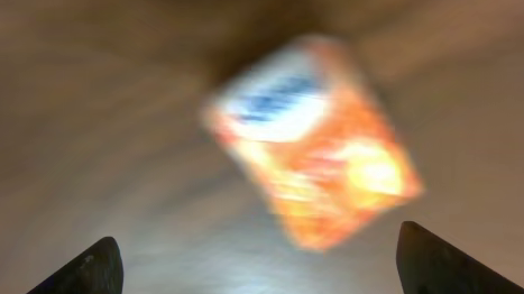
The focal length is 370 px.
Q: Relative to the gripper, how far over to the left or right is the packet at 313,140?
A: About 1.0 in right, I think.
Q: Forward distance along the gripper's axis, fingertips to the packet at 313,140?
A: Around 2.1 in to go.
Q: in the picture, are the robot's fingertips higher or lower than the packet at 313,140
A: In the picture, the robot's fingertips appear lower than the packet at 313,140.
